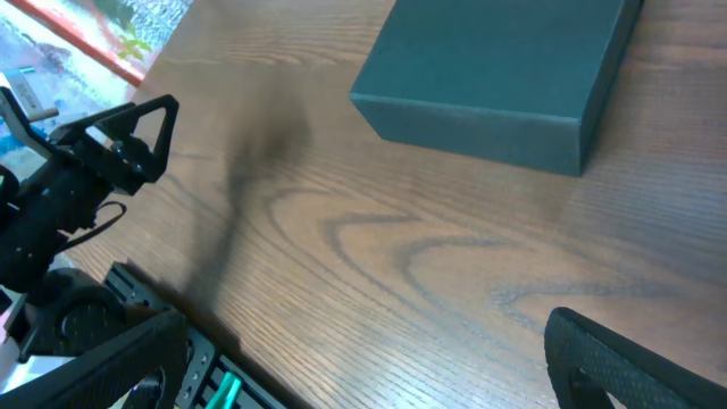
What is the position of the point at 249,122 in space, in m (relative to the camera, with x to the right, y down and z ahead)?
(-0.171, -0.124, 0.566)

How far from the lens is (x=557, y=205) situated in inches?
11.82

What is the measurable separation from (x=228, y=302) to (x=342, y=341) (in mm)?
168

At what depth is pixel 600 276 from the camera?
26.7 cm

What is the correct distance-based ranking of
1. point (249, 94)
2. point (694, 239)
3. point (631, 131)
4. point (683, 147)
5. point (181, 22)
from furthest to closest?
point (181, 22) > point (249, 94) > point (631, 131) > point (683, 147) > point (694, 239)

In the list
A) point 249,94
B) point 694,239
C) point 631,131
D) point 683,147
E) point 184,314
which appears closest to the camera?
point 694,239

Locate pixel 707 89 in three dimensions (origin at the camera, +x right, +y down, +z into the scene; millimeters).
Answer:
(265, -87, 279)

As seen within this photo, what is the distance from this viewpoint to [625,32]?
291 mm

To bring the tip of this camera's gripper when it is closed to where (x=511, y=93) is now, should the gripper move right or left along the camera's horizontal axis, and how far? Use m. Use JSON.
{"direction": "right", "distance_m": 0.109}

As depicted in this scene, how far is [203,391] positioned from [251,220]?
7.83 inches

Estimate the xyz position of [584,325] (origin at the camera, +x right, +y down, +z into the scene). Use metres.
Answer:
(0.049, 0.027, 0.080)

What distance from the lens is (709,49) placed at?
0.948 feet

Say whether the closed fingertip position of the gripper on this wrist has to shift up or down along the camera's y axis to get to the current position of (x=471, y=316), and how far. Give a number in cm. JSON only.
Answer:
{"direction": "down", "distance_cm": 5.8}

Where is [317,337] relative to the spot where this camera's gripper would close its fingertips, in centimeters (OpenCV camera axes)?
(-4.2, 9.9, 26.8)

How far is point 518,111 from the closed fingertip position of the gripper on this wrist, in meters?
0.220

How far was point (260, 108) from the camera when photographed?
56.4 centimetres

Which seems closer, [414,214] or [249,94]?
[414,214]

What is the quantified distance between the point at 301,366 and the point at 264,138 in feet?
1.039

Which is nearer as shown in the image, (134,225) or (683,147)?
(683,147)

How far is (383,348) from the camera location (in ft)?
1.070

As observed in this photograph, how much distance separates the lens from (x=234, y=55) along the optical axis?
2.209ft

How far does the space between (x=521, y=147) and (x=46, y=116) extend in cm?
39.8

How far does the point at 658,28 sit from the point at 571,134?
167 millimetres

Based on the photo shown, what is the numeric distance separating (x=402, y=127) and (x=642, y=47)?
0.216 metres

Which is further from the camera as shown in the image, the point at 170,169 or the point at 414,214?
the point at 170,169

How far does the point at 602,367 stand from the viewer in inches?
2.78

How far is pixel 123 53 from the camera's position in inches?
33.53
